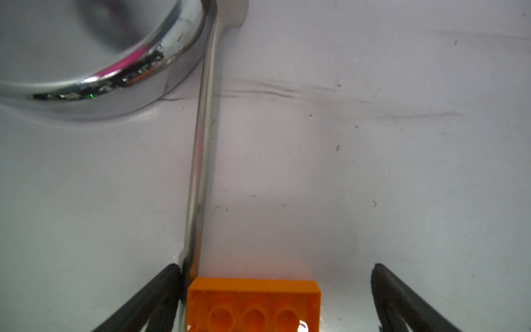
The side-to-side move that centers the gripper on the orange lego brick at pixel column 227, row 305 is 0.022 metres left.
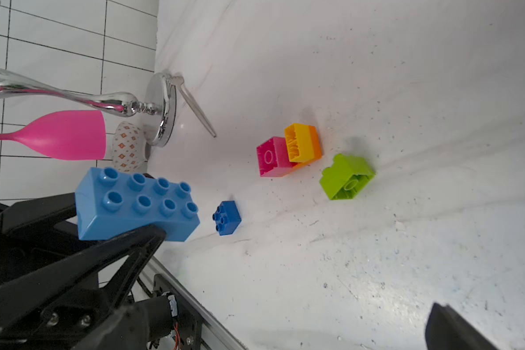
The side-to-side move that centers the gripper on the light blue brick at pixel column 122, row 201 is 0.089 metres left.
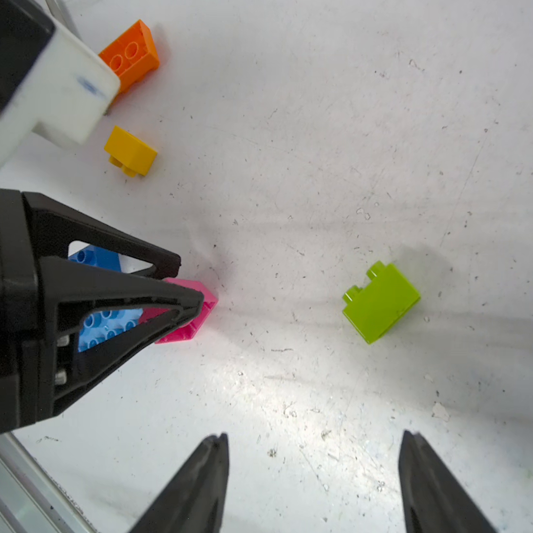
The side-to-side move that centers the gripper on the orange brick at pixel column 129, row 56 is 0.143 metres left.
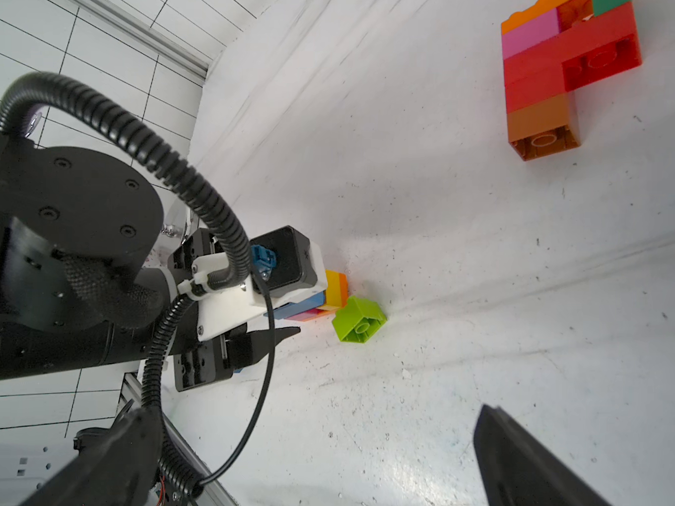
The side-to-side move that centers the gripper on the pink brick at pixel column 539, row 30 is 0.139 metres right.
